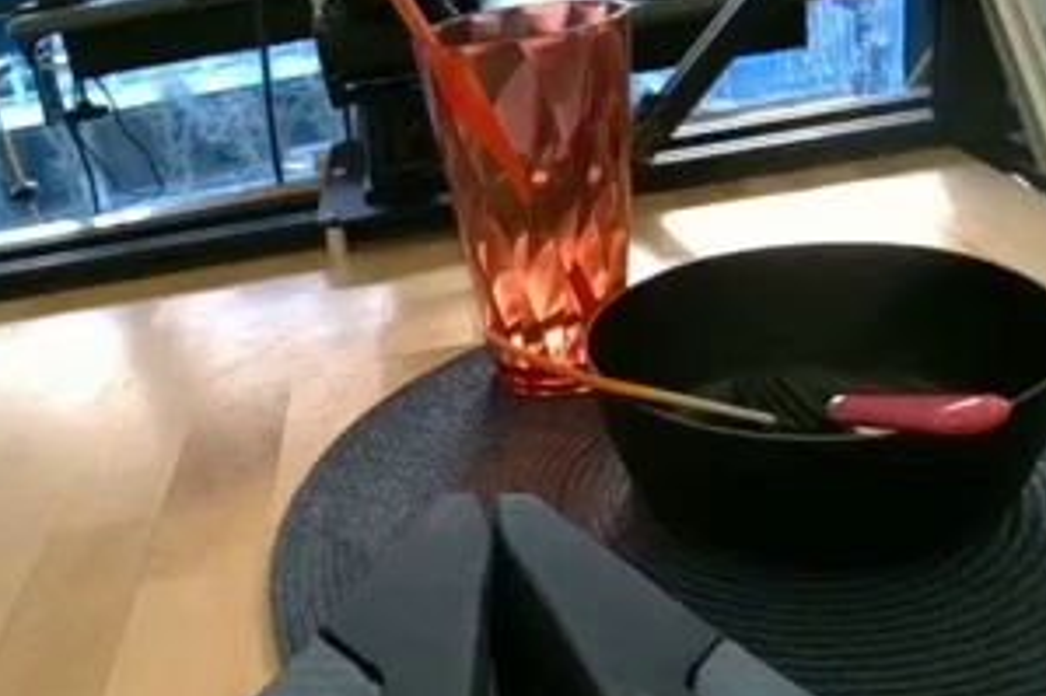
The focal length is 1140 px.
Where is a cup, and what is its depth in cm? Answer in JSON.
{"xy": [540, 54], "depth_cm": 45.4}
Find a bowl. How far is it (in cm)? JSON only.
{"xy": [813, 316], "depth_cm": 47.5}
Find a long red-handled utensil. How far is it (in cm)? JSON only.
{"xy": [456, 78], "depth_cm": 46.5}
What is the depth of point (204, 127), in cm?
307.1
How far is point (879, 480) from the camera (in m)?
0.34
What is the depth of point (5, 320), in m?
0.78
